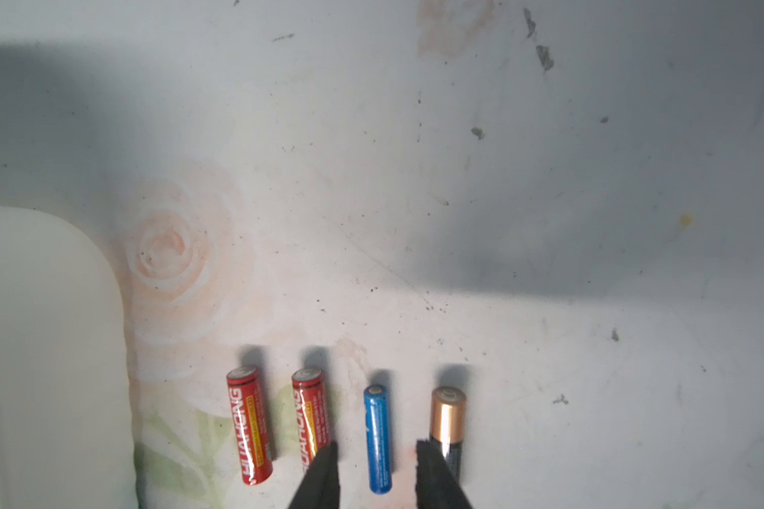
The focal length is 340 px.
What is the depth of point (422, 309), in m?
0.144
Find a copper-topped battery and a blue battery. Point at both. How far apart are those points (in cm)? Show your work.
Copper-topped battery: pixel (447, 430), depth ≈ 13.8 cm
Blue battery: pixel (376, 396), depth ≈ 14.4 cm
Offset across the image ≈ 3.0 cm
Depth offset = 14.4 - 13.8 = 0.6 cm
Distance = √(offset across the image² + depth offset²) = √(3.0² + 0.6²) = 3.1 cm
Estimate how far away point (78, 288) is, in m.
0.139
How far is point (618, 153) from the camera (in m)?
0.126
